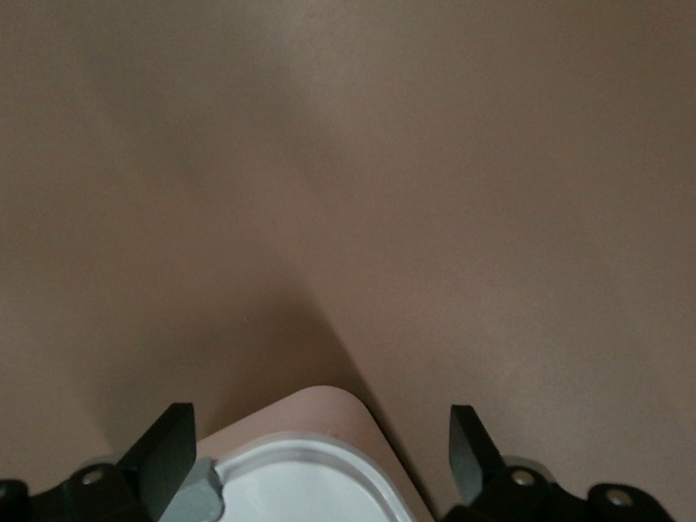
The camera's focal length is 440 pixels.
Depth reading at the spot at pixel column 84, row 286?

15.9in

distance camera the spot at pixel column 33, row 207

15.6in

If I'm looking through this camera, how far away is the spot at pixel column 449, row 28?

13.8in

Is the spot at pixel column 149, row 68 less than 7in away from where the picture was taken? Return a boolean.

false

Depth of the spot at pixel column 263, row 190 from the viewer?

14.9in

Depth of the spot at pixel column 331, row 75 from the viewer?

14.2in

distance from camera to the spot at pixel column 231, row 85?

14.5in

